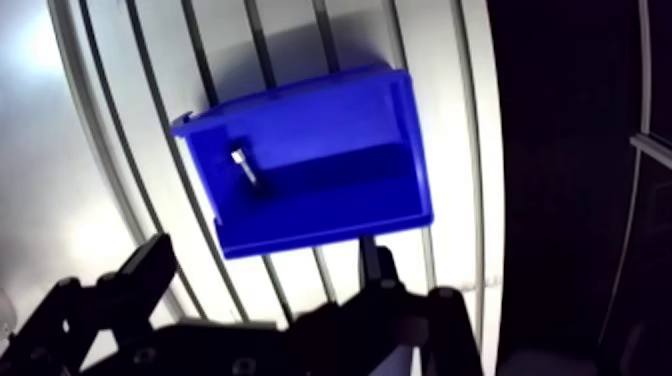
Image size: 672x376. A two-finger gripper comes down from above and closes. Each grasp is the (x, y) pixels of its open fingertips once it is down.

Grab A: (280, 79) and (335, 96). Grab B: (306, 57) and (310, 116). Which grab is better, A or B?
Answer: B

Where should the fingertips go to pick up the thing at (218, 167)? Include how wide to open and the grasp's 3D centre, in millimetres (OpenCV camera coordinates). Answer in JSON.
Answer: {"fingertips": [[277, 131], [294, 53]], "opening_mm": 54, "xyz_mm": [-30, -68, 240]}

